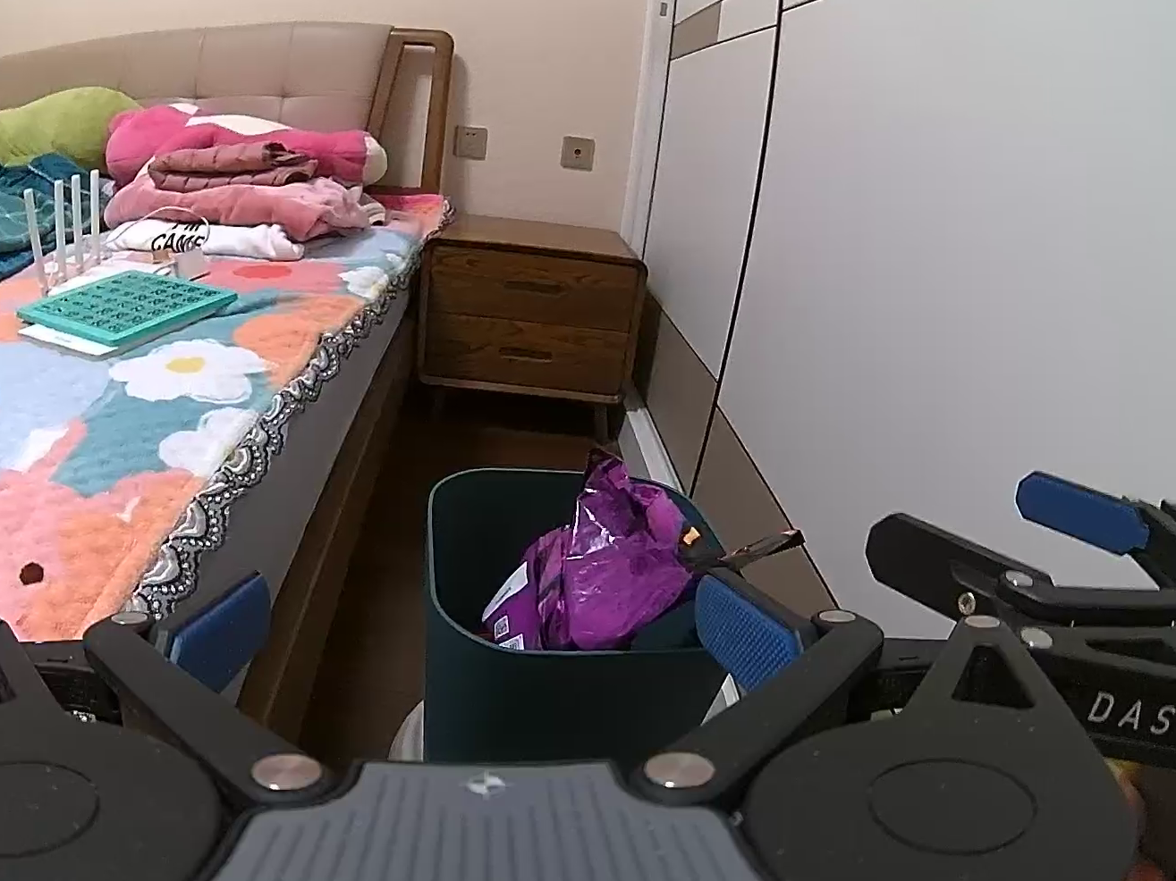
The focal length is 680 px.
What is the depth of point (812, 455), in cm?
65.7
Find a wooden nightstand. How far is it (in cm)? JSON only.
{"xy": [535, 309], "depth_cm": 142.0}
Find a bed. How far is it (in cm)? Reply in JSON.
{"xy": [44, 393], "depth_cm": 51.4}
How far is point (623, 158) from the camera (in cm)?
163.7
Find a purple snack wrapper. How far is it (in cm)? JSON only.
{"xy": [598, 568], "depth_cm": 40.0}
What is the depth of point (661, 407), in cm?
137.4
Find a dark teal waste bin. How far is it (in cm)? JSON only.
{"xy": [554, 675], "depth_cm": 37.6}
